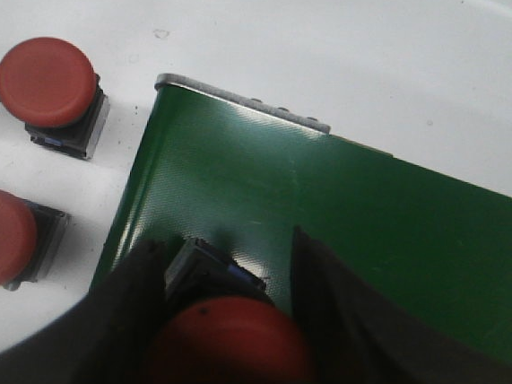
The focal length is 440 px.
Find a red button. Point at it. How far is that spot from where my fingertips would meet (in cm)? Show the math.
Where the fingertips would meet: at (224, 296), depth ≈ 11.6 cm
Red button: at (47, 76), depth ≈ 18.3 cm
Forward = object depth − fingertip depth = 18.3 − 11.6 = 6.7 cm
Right of the fingertips ≈ -7.3 cm
Down from the fingertips ≈ -7.1 cm
Straight-line distance = √(forward² + right² + down²) = √(6.7² + (-7.3)² + (-7.1)²) = 12.2 cm
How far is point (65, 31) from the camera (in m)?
0.262
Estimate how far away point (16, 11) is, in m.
0.260
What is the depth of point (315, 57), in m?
0.286
